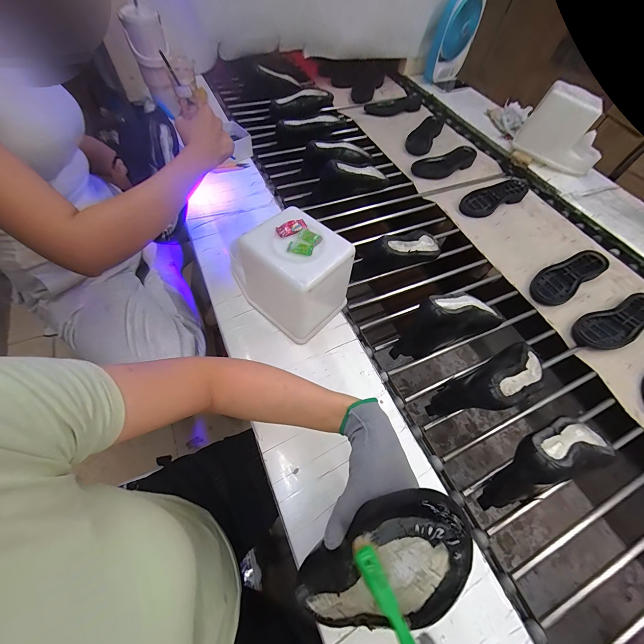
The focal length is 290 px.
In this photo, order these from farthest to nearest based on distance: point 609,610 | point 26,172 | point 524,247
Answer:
point 524,247, point 609,610, point 26,172

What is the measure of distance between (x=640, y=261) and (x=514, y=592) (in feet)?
2.939

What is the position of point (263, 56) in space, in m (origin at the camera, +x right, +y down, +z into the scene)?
(-0.221, -1.000, 1.087)

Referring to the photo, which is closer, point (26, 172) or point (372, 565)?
point (372, 565)

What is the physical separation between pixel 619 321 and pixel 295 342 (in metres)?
0.752

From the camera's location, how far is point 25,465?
15.8cm

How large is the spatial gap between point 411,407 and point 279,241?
0.502m

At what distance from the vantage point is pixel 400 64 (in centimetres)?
130.8

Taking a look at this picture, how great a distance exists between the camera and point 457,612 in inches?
14.39

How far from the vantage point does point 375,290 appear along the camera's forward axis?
670 mm

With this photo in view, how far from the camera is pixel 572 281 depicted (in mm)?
718

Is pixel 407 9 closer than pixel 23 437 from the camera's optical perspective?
No

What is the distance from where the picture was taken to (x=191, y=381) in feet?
1.009

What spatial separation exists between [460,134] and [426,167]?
0.333 meters

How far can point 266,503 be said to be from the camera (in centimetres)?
56.5

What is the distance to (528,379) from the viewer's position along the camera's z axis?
50.3 centimetres

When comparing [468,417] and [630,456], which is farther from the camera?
[468,417]

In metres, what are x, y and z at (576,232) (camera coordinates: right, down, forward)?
(0.762, -0.268, 0.863)

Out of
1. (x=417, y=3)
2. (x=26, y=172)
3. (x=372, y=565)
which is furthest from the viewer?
(x=417, y=3)

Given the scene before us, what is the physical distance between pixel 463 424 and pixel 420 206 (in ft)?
2.016

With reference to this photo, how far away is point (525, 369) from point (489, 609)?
1.148ft

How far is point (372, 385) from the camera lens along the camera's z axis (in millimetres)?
507

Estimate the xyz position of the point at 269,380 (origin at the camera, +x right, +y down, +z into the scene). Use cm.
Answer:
(-5.9, 6.6, 32.7)
